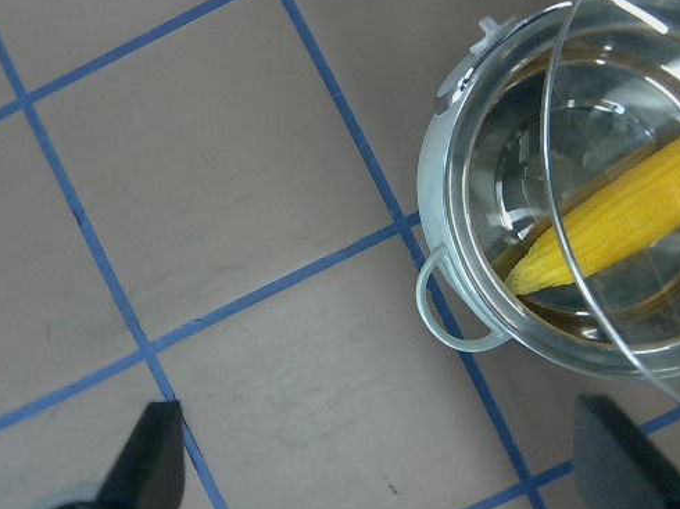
(1) Measure how far the lid near (654, 83) sits above or below the gripper's centerline in the wrist view. I need it in cm.
Solution: I'd say 9.6 cm up.
(2) From the jaws, how far left or right is the lid near (654, 83) (cm)?
Solution: It comes to 22.6 cm to the right.
(3) how far till the fingertips are even with the lid near (654, 83)
I need it in cm.
Solution: Something like 31.1 cm.
